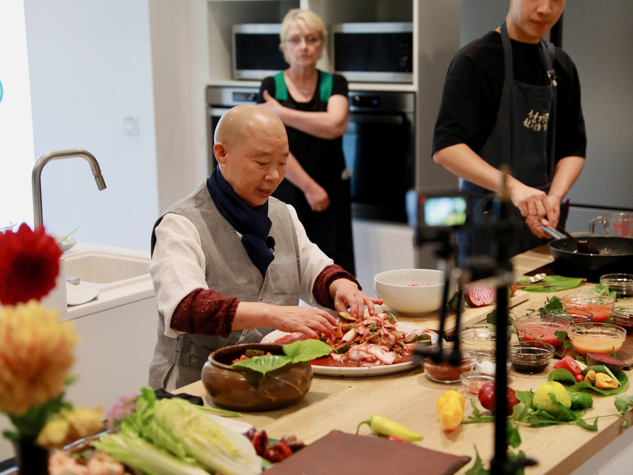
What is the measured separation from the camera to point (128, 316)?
7.50 feet

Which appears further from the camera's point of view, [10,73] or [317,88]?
[10,73]

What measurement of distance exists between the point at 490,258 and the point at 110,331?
1.74m

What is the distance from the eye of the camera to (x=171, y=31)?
4036 millimetres

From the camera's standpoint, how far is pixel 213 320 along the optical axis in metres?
1.42

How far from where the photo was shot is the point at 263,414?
46.5 inches

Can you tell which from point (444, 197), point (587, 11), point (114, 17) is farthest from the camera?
point (114, 17)

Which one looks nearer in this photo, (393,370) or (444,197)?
(444,197)

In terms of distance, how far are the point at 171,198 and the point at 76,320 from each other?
84.5 inches

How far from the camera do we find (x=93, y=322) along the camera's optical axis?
2159 mm

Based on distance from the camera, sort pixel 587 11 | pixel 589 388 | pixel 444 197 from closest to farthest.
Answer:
pixel 444 197, pixel 589 388, pixel 587 11

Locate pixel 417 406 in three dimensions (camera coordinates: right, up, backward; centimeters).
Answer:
(18, -29, -122)

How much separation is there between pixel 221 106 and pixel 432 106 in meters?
1.25

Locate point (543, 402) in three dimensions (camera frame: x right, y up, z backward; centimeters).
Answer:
(37, -27, -115)

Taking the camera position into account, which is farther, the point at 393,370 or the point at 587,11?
the point at 587,11

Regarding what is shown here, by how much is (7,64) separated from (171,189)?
129 cm

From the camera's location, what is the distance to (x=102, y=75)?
4.16 meters

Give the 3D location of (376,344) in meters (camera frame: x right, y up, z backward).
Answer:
(0.13, -0.22, -1.46)

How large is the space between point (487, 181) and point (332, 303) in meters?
0.82

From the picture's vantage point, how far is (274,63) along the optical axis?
3.98m

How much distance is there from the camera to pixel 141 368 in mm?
2351

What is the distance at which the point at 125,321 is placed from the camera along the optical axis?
89.6 inches

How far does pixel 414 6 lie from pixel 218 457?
2880 millimetres
